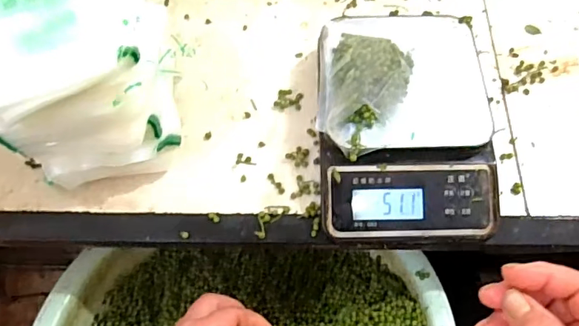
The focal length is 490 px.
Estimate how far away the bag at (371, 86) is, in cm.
42.0
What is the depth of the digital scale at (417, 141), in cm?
45.1
